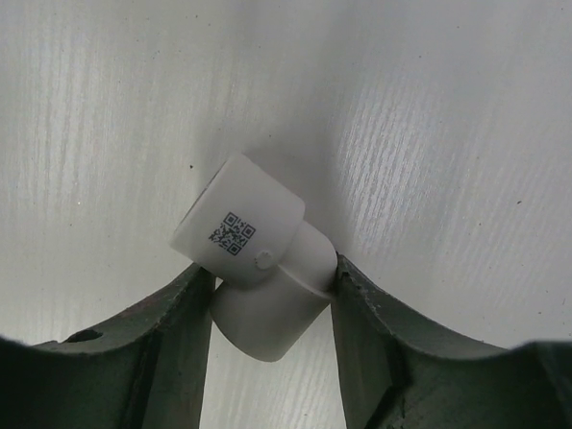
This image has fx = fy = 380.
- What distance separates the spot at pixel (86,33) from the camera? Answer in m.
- 0.123 meters.
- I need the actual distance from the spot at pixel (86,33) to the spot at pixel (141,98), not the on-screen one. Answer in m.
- 0.027 meters.
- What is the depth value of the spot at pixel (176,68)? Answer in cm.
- 12.7 centimeters.
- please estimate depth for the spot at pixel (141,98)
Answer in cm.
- 13.0 centimeters.
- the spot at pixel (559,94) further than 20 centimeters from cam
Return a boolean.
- False
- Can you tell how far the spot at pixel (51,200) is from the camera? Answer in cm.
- 14.2 centimeters.
